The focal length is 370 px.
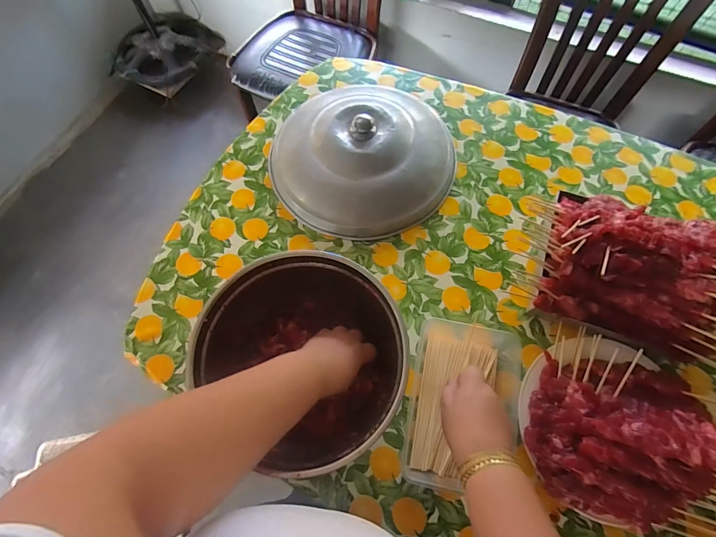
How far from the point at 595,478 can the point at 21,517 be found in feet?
1.91

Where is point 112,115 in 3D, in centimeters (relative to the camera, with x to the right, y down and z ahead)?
(-111.0, -69.2, 167.2)

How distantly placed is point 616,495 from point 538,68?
1.16 m

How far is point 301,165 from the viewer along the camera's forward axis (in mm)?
687

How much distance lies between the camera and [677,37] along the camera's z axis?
0.96 meters

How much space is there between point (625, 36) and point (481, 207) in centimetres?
79.2

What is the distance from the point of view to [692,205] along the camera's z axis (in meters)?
0.70

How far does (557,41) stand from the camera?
108.2 centimetres

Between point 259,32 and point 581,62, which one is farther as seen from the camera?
point 259,32

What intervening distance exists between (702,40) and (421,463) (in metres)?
1.50

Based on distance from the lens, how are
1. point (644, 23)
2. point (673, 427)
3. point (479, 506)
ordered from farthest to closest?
point (644, 23) → point (673, 427) → point (479, 506)

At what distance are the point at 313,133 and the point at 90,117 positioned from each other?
153.4 centimetres

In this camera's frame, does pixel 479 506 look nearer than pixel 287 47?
Yes

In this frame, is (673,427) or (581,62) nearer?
(673,427)

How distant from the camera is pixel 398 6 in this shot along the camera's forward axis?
4.311 feet

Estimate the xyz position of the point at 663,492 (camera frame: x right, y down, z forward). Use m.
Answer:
(0.386, 0.282, 0.466)

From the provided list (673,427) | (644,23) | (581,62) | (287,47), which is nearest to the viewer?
(673,427)

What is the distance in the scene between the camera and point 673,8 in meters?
0.93

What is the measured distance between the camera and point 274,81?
1228mm

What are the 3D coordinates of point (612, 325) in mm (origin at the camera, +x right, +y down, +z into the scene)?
(386, 86, 559)

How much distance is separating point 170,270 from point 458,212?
0.54 meters

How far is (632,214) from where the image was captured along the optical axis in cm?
57.1

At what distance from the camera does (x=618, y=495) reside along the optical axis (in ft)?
1.57
